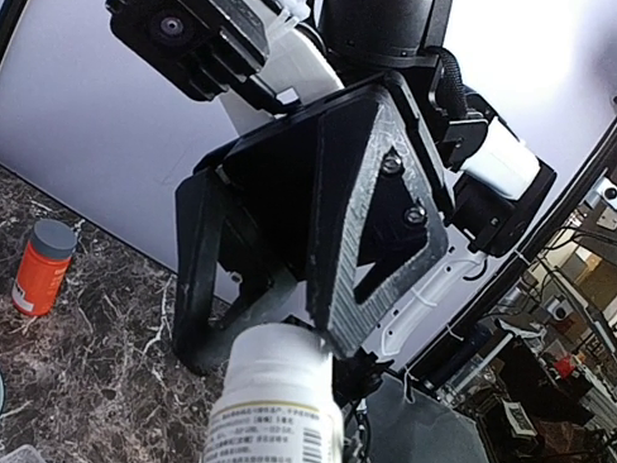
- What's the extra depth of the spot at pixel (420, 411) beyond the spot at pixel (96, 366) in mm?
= 375
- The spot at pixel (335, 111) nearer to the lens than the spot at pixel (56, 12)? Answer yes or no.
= yes
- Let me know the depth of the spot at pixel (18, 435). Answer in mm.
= 304
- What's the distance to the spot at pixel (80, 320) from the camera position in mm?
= 473
